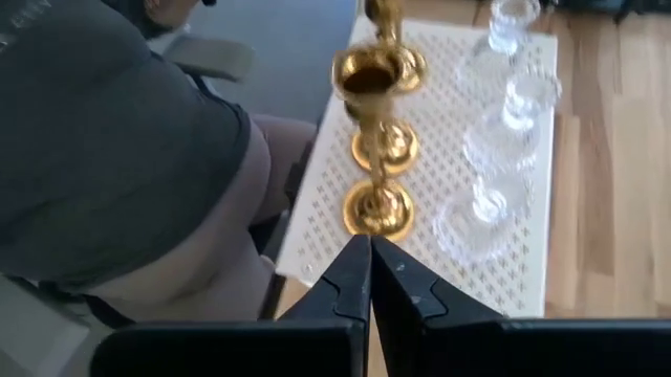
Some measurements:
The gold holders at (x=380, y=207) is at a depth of 321 mm.
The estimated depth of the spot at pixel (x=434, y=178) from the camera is 331 mm.
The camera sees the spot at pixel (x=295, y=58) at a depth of 1533 mm.
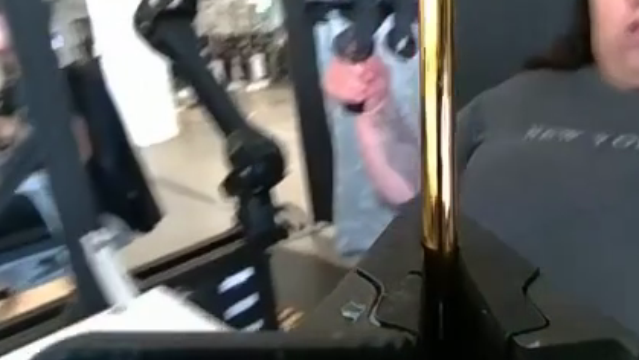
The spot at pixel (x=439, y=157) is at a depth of 87 mm.
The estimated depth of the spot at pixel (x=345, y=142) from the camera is 2372 mm.
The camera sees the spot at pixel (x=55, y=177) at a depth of 583 mm.
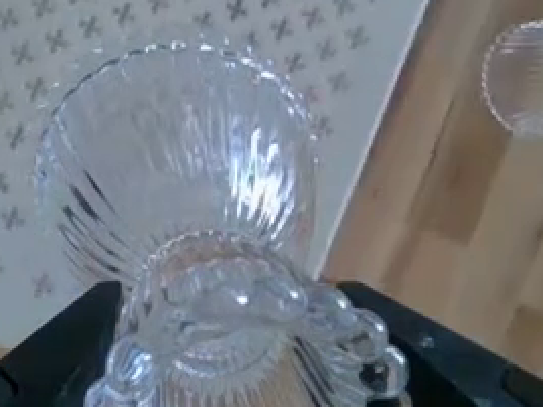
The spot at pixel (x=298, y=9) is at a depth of 222 mm.
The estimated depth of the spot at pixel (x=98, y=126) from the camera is 125 mm.
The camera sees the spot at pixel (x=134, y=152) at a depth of 119 mm.
